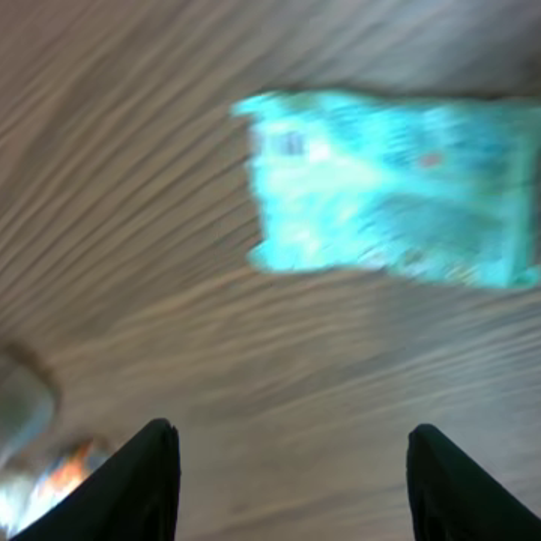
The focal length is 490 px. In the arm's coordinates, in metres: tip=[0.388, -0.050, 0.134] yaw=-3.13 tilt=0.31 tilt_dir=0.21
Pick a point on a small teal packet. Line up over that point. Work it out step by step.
Small teal packet: at (394, 179)
Going straight down, the gripper lands at: (393, 226)
Error right in the image ≈ -0.001 m
Error up in the image ≈ 0.018 m
Image right, in the arm's axes = (cos(yaw), sin(yaw)) = (cos(-3.13), sin(-3.13)) = (-1.000, -0.012)
Image up, in the arm's axes = (-sin(yaw), cos(yaw)) = (0.012, -1.000)
Move = error right · image right + error up · image up = -0.001 · (-1.000, -0.012) + 0.018 · (0.012, -1.000) = (0.001, -0.018) m
Target = tip + move = (0.388, -0.050) + (0.001, -0.018) = (0.389, -0.068) m
Length of the move = √(0.001² + (-0.018)²) = 0.018 m
Lined up to begin with (within 0.02 m)? 0.018 < 0.02, so yes
